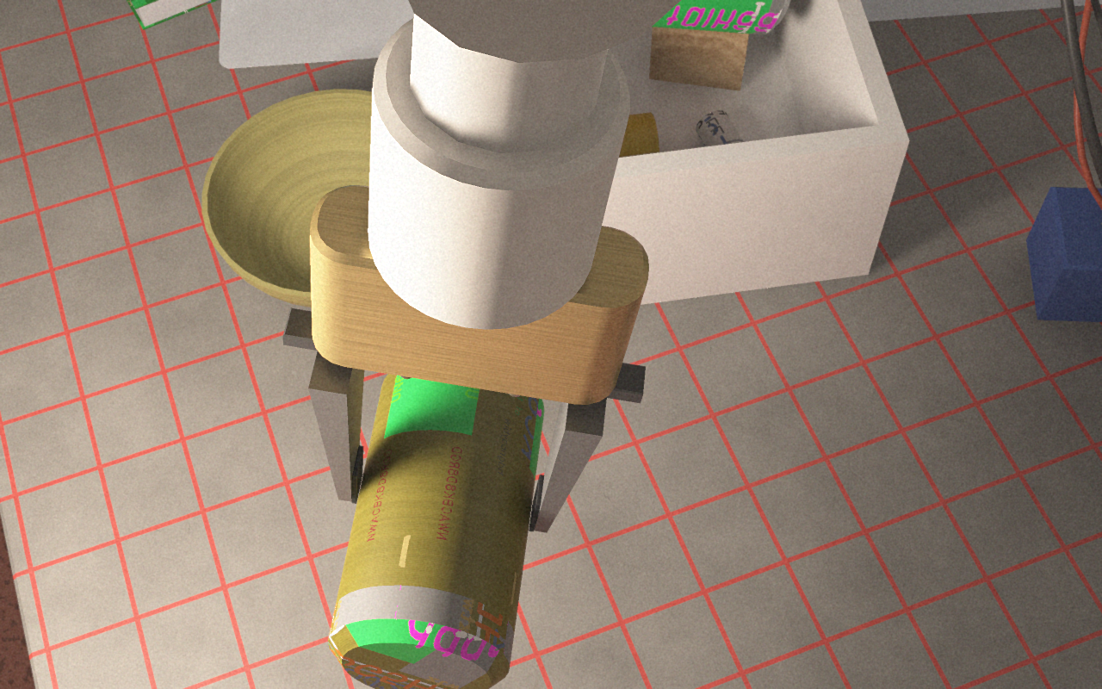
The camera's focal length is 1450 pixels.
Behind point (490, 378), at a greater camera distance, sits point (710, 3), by 34.7 cm.
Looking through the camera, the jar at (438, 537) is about 50.2 cm away.
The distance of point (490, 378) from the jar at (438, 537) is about 8.6 cm.
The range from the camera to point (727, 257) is 79.0 cm.
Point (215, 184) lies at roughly 81.2 cm from the camera.
